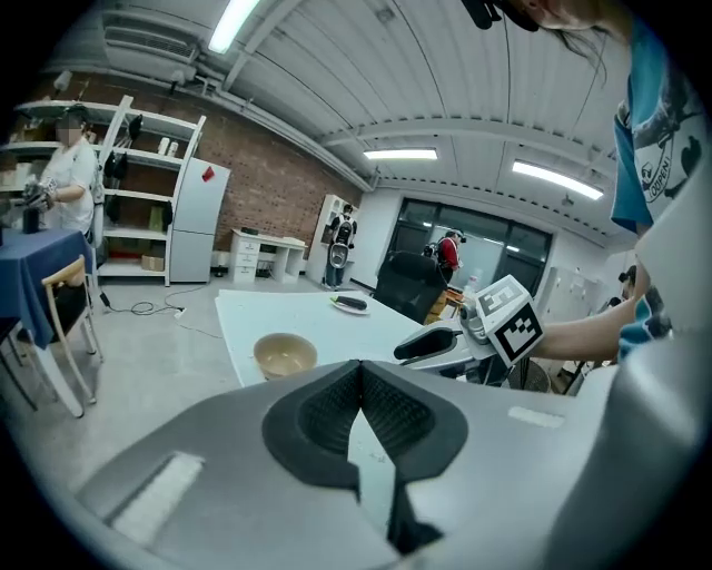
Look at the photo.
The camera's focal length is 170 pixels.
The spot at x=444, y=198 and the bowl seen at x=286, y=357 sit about 13 ft from each other.
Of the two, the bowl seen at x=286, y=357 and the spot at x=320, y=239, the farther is the spot at x=320, y=239.
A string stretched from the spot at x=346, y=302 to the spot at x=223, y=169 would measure 7 ft.
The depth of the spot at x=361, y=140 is 8 ft.
